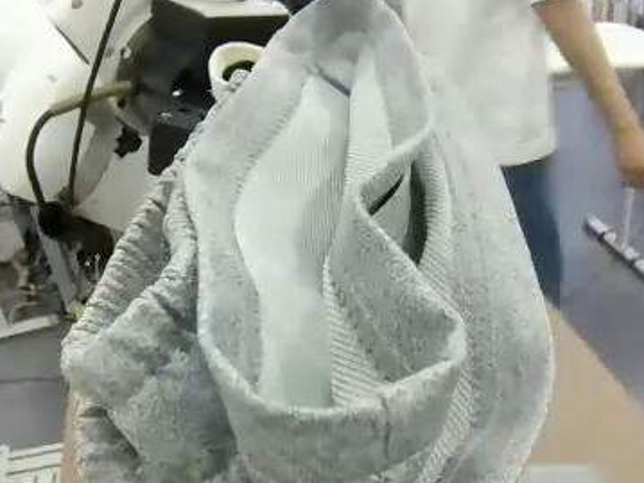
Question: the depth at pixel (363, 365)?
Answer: 9.4 centimeters.

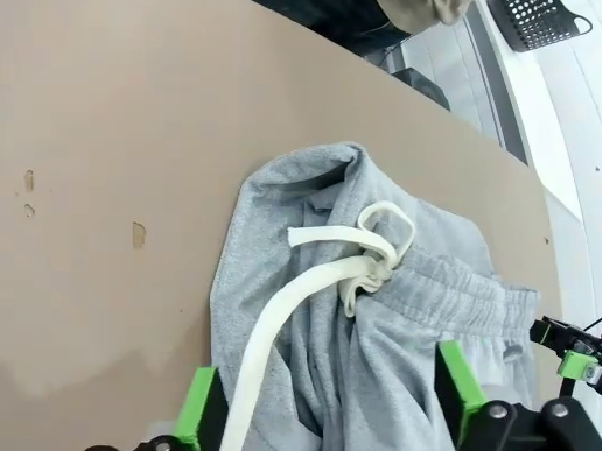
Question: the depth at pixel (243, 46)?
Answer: 24.9 centimeters.

